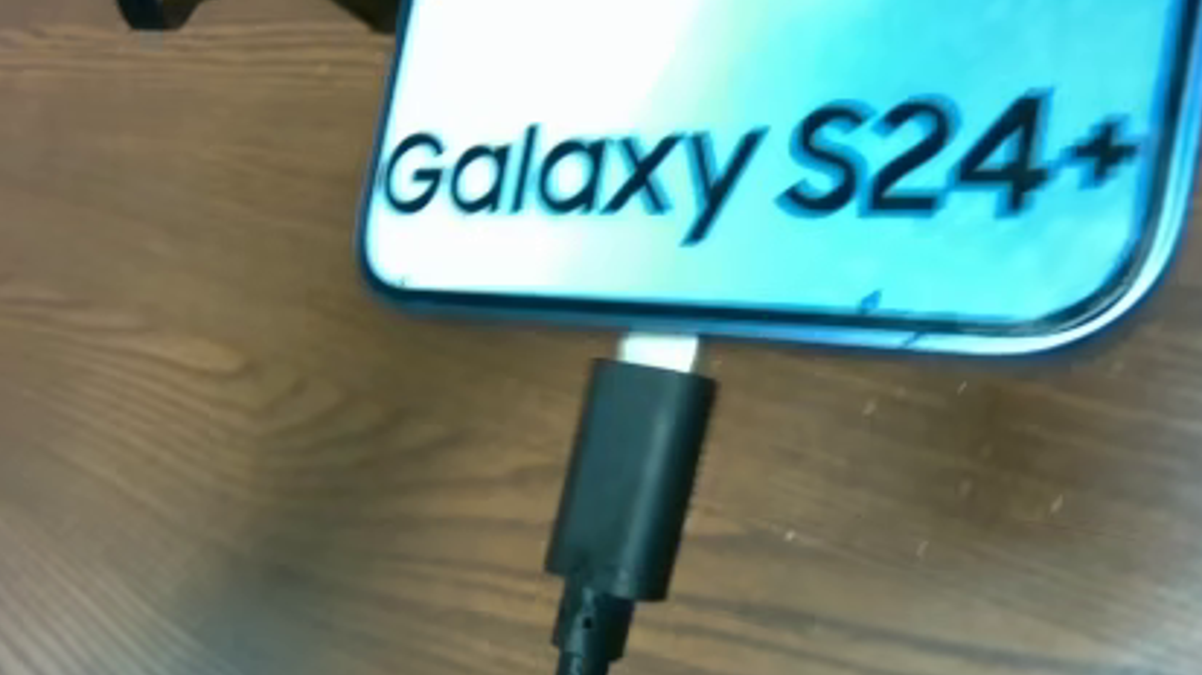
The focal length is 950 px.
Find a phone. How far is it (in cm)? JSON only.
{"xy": [778, 149], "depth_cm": 7.6}
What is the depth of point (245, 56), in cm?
47.8
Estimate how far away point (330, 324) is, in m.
0.40
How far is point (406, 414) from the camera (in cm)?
36.2
